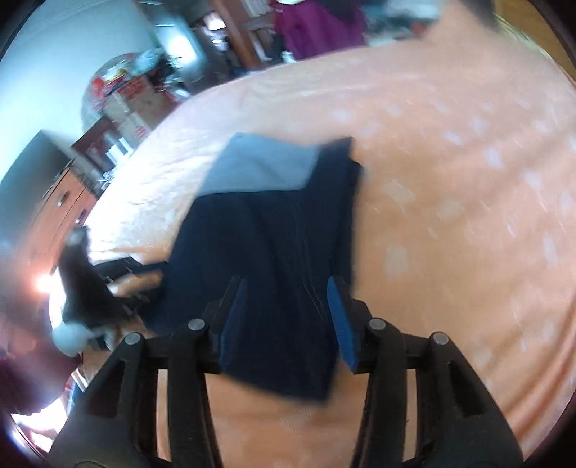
Query: how much further is the spot at column 259, row 166 than the orange bedsheet at column 450, row 216 from the cam
In cm, please. Reply in plain English.
Result: Depth difference is 14.5 cm.
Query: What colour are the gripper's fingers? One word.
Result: Black
Query: what depth is the spot at column 294, row 306 at
In cm, please. Reply in plain English.
Result: About 19.3 cm.
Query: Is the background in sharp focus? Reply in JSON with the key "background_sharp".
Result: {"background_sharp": false}
Query: Can you tell how far the spot at column 188, row 61 is from the camera, in cm? Reply in plain English.
Result: The depth is 189.2 cm.
Query: Between the orange bedsheet at column 450, row 216 and the spot at column 114, row 247, how far is it, in cm? Reply in plain English.
Result: Just about 66.7 cm.
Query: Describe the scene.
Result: A dark navy piece of fabric, partly folded, lies on a pale peach surface with a faint spotted pattern. Black gripper fingers reach in from the bottom edge, and another dark gripper-like device is at the left. Blurry, colourful items and some wooden furniture are in the background.
